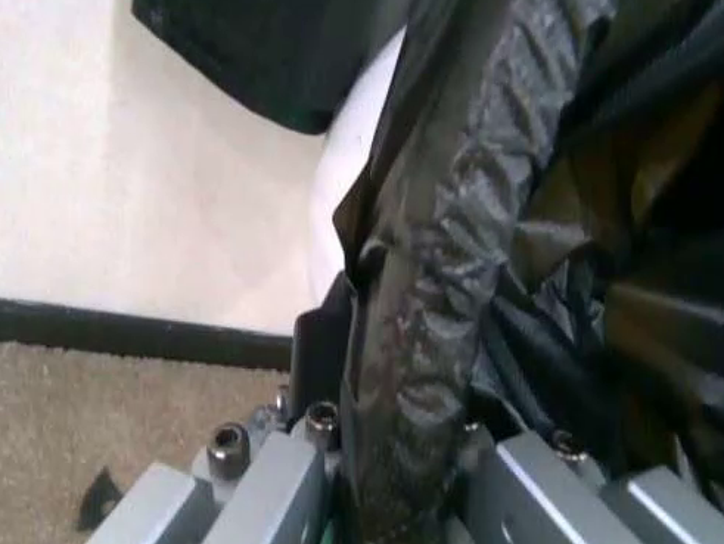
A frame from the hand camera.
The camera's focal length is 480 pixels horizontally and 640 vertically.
The extra depth of the point at column 71, row 47 over the point at column 553, row 469 is 245mm.
The point at column 143, row 500 sits 73mm from the camera.
The distance between the lens and the point at column 167, row 106 is 378mm.
In the depth comparison of the point at column 221, row 294 and the point at column 43, row 109, the closer one is the point at column 43, row 109.
